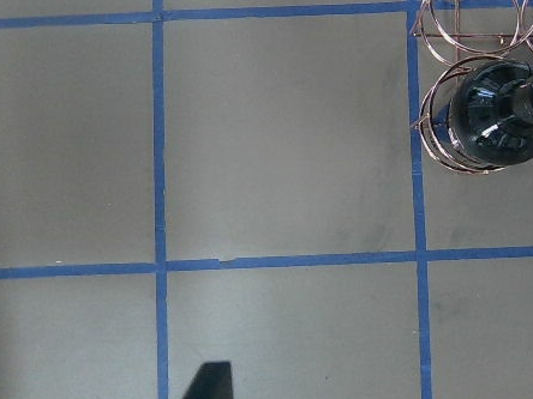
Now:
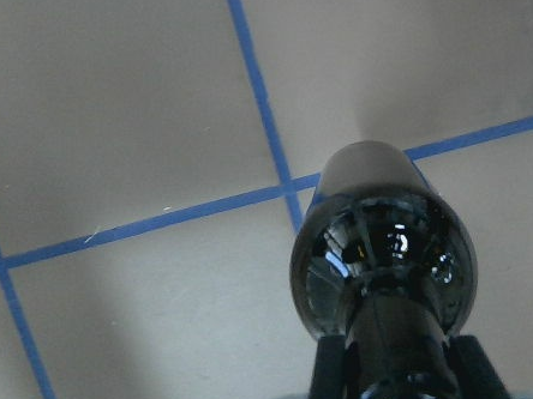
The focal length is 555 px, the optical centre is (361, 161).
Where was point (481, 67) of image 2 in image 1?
[338, 204]
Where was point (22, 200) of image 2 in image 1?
out of view
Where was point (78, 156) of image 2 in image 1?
[1, 202]
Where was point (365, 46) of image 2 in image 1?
[251, 167]
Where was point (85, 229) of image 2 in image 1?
out of view
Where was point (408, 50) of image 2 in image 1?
[283, 178]
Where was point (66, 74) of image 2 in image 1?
[13, 137]
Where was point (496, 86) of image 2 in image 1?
[347, 222]
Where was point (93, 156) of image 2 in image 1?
[13, 205]
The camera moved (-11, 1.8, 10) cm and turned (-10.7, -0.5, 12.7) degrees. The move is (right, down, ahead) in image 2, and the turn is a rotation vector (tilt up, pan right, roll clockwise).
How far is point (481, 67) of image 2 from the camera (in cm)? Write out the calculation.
Match in image 1: (338, 204)
Lens distortion: small
Without the rotation = (338, 204) rotated by (10.7, 0.5, -12.7) degrees = (341, 104)
Shift in x = 341 - 481 = -140 px
Pixels from centre = 341 - 361 = -20 px
Depth = (focal length × move right - pixels from centre × move ahead) / shift = (555 × (-11) - (-20) × 10) / (-140) = (-6105 - (-200)) / (-140) = -5905 / (-140) = 42.2 cm
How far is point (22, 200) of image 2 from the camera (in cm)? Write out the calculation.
Match in image 1: out of view, so can't triangulate
Estimated depth ≈ 43.4 cm
